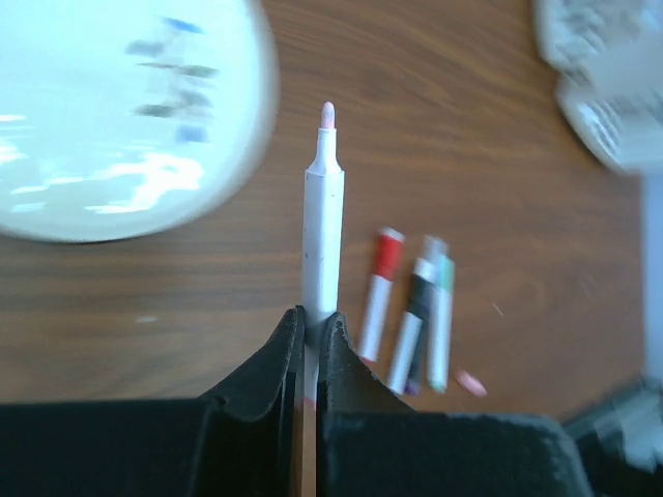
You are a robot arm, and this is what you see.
how about the spot at pixel (33, 128), is it farther than 39 centimetres from the camera
Write 1 for yes and 0 for no. -> 0
Camera-to-spot at pixel (181, 335) range, in cm? Roughly is fine. Don't use digits. -> Twenty-five centimetres.
Of the spot at pixel (308, 363) and the spot at pixel (32, 60), which one is farther from the camera? -> The spot at pixel (32, 60).
What is the distance between the camera and the spot at pixel (467, 50), in cm? Roughly is fine. Don't use digits. -> Forty-one centimetres.
Tell me how far into the scene the spot at pixel (223, 376) sits, measured from the camera. [cm] Roughly is fine. Don't use digits. -> Twenty-six centimetres.
